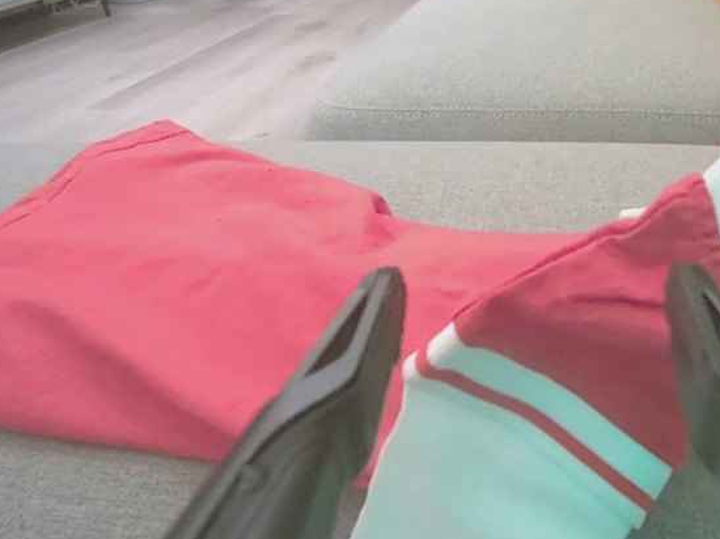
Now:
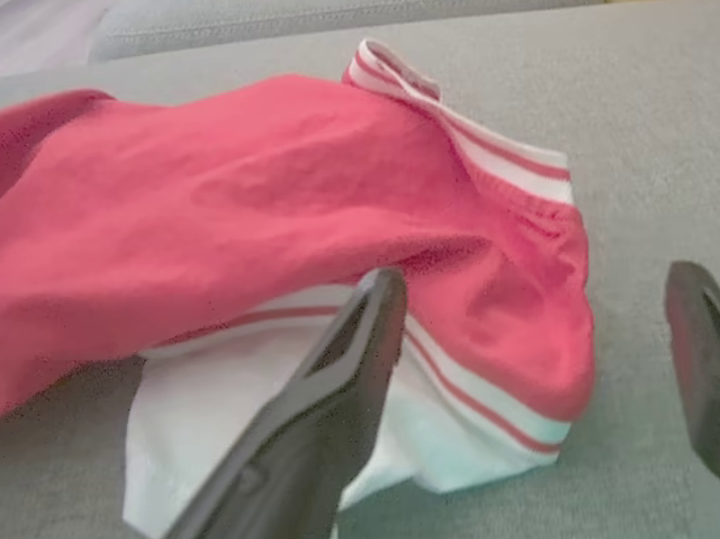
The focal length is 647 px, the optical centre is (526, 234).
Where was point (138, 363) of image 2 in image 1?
out of view
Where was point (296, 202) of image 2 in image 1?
hidden
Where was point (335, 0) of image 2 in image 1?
[543, 100]
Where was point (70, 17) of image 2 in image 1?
[276, 60]
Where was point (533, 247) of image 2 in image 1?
out of view
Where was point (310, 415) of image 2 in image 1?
on the gripper
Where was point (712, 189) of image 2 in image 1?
out of view
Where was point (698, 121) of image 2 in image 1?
out of view
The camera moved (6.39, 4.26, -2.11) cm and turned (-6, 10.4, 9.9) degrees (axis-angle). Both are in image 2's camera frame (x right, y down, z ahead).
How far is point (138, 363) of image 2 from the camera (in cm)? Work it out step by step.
Match in image 1: out of view, so can't triangulate
Depth by eye ≈ 21.2 cm
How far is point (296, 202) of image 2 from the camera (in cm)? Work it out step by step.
Match in image 1: hidden, so can't triangulate
Depth by eye ≈ 20.9 cm
